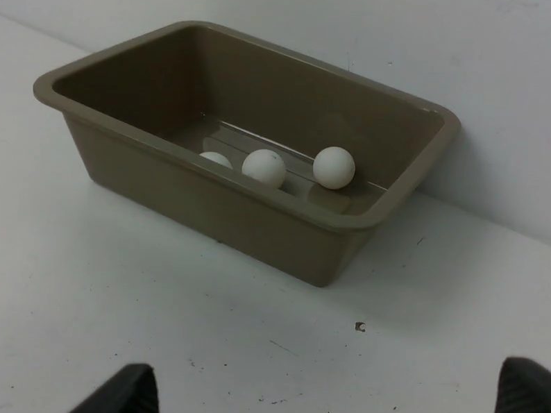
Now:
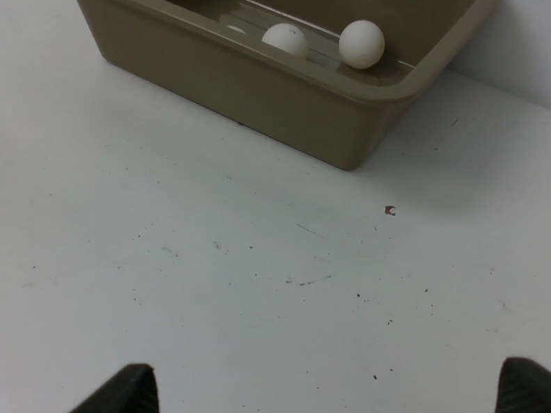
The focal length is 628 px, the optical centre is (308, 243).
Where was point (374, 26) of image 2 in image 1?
[345, 152]
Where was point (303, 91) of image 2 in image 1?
[278, 216]
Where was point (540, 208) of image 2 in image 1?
[501, 325]
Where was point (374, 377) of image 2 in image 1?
out of view
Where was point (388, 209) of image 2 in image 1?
[358, 325]
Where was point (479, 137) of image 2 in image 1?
[443, 255]
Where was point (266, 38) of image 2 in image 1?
[245, 163]
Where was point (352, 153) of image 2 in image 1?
[323, 273]
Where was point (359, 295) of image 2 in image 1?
out of view
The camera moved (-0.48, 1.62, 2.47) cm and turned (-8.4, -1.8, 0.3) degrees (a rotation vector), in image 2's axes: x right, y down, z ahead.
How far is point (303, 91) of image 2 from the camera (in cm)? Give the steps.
Match in image 1: (278, 216)
Lens distortion: small
Corrected for the turn = (278, 216) rotated by (8.4, 1.8, -0.3) degrees = (297, 123)
Shift in y = 123 - 91 = 32 px
Pixels from centre = 123 - 243 = -120 px
Depth = (focal length * move down - pixels from centre * move ahead) / shift = (628 * 1.62 - (-120) * 2.47) / 32 = (1017.36 - (-296.4)) / 32 = 1313.76 / 32 = 41.1 cm
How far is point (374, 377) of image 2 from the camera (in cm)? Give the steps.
Match in image 1: out of view, so can't triangulate
Estimated depth ≈ 34.9 cm
